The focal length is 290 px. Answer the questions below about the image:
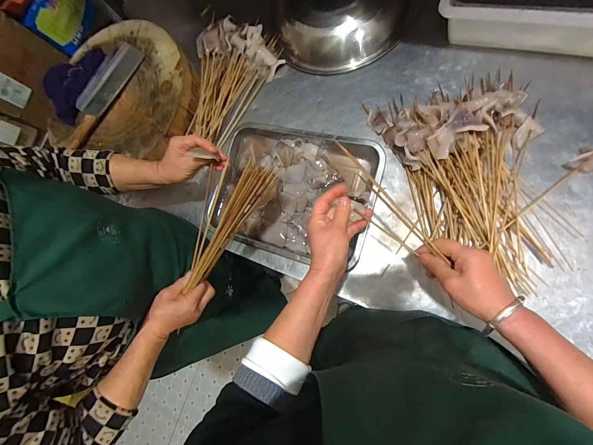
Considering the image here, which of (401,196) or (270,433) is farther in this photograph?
(401,196)

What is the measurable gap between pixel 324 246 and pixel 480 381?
0.739 feet

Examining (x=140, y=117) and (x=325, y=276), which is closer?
(x=325, y=276)

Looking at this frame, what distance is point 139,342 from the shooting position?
1.504 ft

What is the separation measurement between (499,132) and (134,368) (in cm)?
71.0

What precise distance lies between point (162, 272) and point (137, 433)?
1438 mm

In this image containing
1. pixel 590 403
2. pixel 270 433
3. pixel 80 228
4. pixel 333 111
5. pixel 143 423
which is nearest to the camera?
pixel 270 433

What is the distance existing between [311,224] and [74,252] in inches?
13.13

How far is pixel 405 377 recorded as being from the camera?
261mm

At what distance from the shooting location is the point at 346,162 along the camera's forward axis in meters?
0.584

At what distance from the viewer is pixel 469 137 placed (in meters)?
0.489

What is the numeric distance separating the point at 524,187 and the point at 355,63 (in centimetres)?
51.3

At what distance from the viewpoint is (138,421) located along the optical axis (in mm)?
1425

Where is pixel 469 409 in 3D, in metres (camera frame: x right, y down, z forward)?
(0.131, 0.142, 0.217)

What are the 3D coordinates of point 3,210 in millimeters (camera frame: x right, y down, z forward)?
(-372, -15, 365)

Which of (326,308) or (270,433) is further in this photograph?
(326,308)

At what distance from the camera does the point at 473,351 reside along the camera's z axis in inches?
14.88

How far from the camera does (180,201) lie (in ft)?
2.288

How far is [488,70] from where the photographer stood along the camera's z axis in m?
0.537

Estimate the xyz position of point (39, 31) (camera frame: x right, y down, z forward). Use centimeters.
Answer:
(-90.3, -67.2, 100.8)

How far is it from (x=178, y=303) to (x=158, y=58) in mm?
573

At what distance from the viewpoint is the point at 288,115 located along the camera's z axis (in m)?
0.665

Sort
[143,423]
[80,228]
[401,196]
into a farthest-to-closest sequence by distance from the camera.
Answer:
[143,423], [401,196], [80,228]
